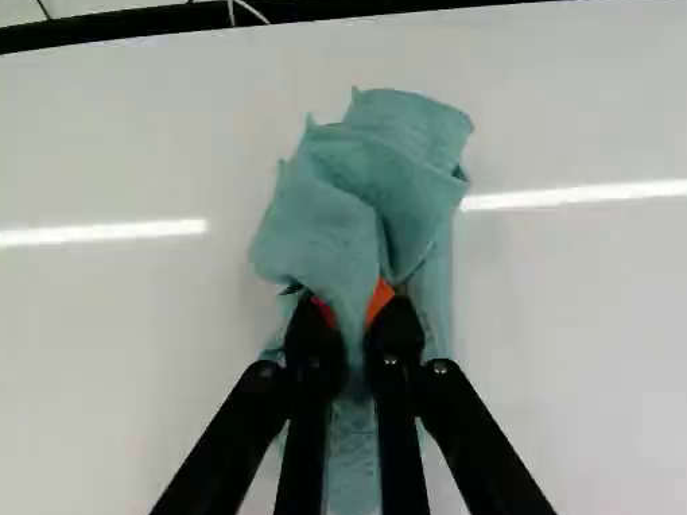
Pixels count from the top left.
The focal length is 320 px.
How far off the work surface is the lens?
0.213 metres
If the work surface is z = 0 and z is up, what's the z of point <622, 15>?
0.000 metres
